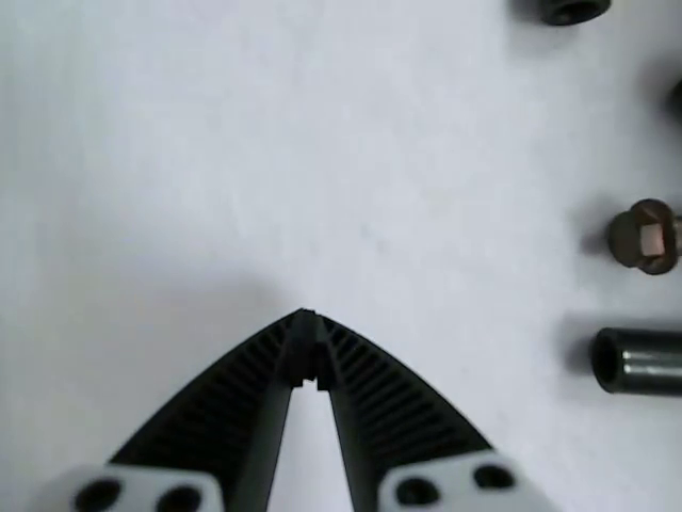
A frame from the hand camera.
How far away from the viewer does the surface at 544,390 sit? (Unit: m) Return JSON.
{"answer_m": 0.141}
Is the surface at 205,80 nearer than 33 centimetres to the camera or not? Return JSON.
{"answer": true}
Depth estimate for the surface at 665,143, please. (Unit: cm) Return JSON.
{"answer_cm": 14.2}
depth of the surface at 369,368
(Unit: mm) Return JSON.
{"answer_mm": 108}
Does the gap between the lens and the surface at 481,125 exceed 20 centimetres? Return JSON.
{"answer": false}
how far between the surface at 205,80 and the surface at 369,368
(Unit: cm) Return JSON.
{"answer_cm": 10.0}
